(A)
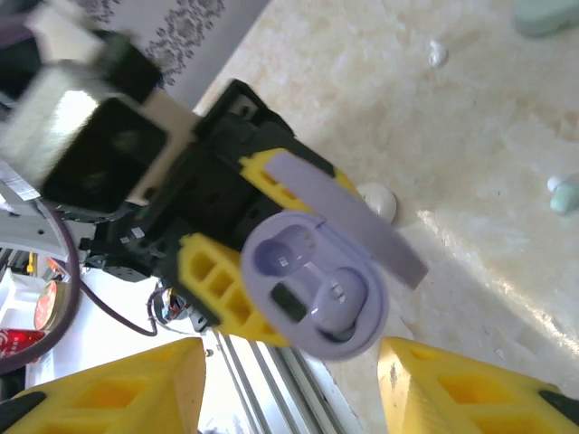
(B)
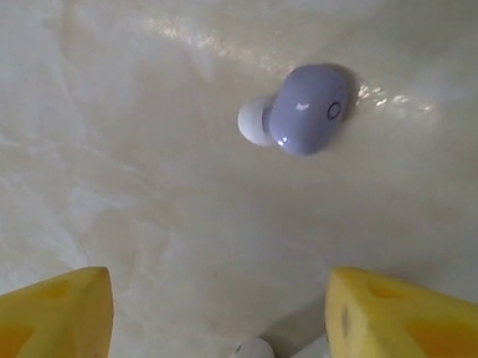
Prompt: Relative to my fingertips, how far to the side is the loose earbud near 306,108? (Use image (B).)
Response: 0.8 in to the right

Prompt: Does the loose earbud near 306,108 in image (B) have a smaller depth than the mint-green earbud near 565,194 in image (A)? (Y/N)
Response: Y

